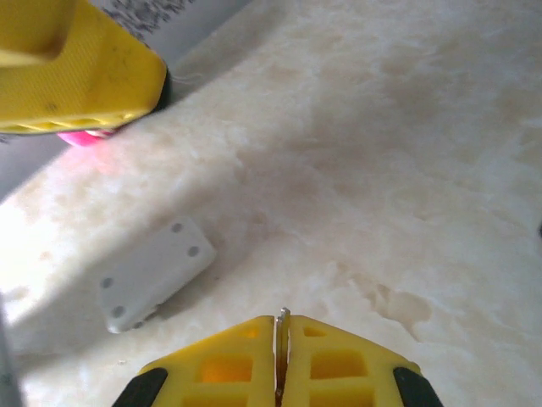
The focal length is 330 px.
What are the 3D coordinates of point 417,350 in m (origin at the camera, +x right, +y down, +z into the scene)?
(0.097, 0.095, 0.220)

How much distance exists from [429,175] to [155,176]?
30.7 centimetres

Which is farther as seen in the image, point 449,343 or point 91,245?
point 91,245

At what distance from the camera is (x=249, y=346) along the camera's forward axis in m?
0.073

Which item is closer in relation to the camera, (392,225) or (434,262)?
(434,262)

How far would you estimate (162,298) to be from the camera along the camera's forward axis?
0.286m

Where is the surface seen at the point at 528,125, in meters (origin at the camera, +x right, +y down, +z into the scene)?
(0.222, -0.070, 0.284)

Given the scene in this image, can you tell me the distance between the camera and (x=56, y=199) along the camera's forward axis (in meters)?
0.453

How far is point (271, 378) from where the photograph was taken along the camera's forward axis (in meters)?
0.063

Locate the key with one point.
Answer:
[282,317]

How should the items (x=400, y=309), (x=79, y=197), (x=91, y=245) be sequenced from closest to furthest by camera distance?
(x=400, y=309) → (x=91, y=245) → (x=79, y=197)

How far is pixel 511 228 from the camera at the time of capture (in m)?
0.243

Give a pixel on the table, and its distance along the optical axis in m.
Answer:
(406, 127), 0.326 m

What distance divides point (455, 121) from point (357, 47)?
6.94 inches

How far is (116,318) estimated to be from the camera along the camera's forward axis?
0.280m

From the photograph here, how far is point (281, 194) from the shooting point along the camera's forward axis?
33.0cm

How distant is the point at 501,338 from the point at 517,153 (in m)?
0.155

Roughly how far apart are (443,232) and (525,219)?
0.057m

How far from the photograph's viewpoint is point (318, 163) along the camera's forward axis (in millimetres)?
337
